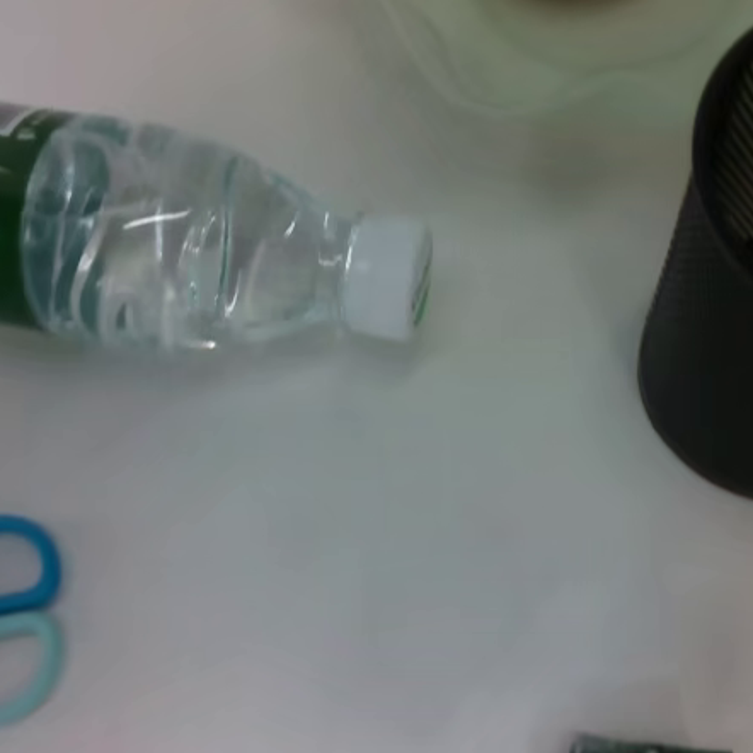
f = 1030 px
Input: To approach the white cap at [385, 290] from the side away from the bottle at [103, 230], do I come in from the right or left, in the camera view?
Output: right
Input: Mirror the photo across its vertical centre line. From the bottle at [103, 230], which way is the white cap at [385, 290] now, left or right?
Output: left
